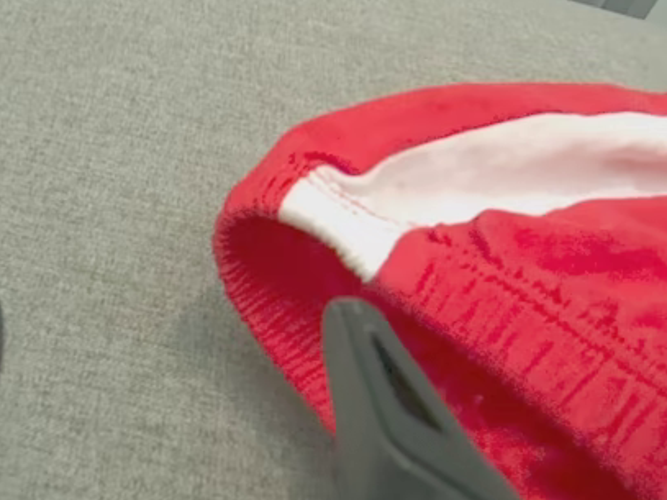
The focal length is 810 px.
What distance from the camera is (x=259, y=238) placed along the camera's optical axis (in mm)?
162

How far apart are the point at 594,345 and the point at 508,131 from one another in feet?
0.23

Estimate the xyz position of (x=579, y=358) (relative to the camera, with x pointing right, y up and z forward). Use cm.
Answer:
(3.8, -1.7, 13.9)

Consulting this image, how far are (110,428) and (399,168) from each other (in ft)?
0.26

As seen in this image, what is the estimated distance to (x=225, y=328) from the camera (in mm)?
180

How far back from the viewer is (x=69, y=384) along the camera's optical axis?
0.514 ft

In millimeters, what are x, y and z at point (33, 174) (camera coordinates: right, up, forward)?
(-75, 20, 194)

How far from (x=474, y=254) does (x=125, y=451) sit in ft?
0.25

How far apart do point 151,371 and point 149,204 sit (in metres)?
0.05

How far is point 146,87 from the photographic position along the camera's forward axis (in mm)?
234

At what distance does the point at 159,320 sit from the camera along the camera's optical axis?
17.5 cm

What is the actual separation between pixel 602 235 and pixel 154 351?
9.5cm

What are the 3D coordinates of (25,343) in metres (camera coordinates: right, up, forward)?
(-0.064, -0.020, 0.159)

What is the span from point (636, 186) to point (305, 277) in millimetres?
105

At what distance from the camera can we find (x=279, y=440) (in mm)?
165

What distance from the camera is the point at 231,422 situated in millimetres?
164

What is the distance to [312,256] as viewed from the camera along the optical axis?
0.540ft

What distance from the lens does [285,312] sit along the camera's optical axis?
0.16 metres
